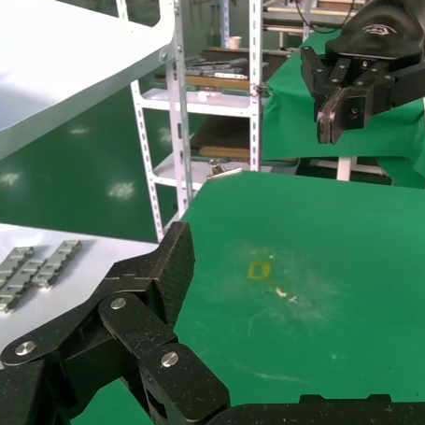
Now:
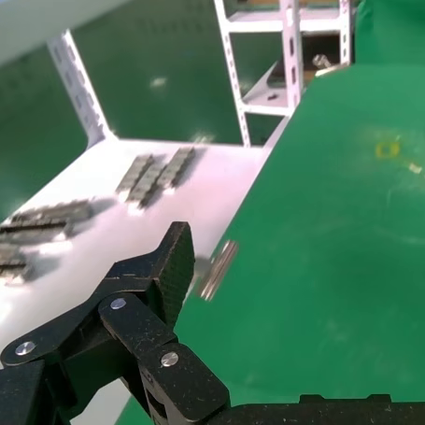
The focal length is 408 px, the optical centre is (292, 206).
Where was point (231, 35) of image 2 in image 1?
[144, 110]
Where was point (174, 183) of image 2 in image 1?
[51, 282]
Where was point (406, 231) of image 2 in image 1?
[261, 363]
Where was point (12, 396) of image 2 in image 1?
on the gripper
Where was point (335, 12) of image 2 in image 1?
[247, 101]
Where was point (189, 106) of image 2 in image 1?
[100, 167]
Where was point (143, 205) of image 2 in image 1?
[11, 307]
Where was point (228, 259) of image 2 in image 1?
hidden
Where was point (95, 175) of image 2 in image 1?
out of view
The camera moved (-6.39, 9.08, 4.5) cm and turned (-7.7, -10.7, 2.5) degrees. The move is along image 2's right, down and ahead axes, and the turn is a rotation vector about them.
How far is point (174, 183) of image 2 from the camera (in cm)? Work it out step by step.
In image 1: (51, 282)
Lens distortion: small
Without the rotation = (51, 282) rotated by (7.7, 10.7, -2.5) degrees = (149, 230)
Shift in y = 230 - 183 = 47 px
Pixels from centre = 230 - 206 = 24 px
Depth = (focal length * move down - pixels from centre * move ahead) / shift = (408 * 9.08 - 24 * 4.5) / 47 = (3704.64 - 108) / 47 = 3596.64 / 47 = 76.5 cm
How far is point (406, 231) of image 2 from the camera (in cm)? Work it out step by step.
In image 1: (261, 363)
Lens distortion: small
Without the rotation = (261, 363) rotated by (7.7, 10.7, -2.5) degrees = (343, 303)
Shift in y = 303 - 231 = 72 px
Pixels from centre = 303 - 206 = 97 px
Depth = (focal length * move down - pixels from centre * move ahead) / shift = (408 * 9.08 - 97 * 4.5) / 72 = (3704.64 - 436.5) / 72 = 3268.14 / 72 = 45.4 cm
